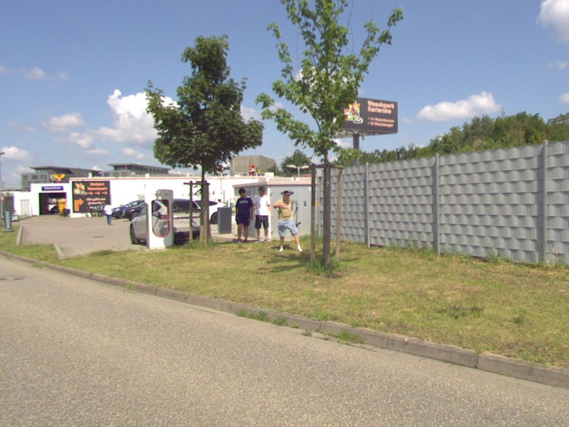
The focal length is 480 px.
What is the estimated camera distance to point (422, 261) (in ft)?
30.3

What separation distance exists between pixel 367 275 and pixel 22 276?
837 centimetres

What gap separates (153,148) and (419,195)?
22.7ft

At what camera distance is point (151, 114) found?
516 inches

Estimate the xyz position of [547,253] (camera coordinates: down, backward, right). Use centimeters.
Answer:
(65, -767, 435)

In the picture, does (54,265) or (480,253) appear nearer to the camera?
(480,253)

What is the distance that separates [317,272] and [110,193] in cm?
5461

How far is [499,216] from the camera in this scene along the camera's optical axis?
28.3 feet

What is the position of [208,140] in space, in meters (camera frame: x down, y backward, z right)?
(-1.83, -12.76, -1.95)

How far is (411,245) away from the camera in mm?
10853

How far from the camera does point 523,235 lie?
8.18 m

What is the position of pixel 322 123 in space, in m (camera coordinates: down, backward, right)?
(-1.56, -8.59, 0.69)

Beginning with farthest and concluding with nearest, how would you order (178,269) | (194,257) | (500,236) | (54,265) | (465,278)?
(54,265)
(194,257)
(178,269)
(500,236)
(465,278)

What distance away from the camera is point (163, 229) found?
15.7 meters

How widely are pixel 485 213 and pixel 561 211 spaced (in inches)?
62.5

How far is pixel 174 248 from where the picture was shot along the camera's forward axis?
14.5 meters

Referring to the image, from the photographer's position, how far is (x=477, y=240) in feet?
30.0

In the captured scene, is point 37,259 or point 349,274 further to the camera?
point 37,259

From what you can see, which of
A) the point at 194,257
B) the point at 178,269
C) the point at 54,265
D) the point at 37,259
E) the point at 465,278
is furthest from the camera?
the point at 37,259

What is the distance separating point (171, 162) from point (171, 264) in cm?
272

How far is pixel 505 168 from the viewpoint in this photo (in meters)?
8.49

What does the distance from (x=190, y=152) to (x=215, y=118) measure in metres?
1.10

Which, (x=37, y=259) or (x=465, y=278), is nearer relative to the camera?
(x=465, y=278)
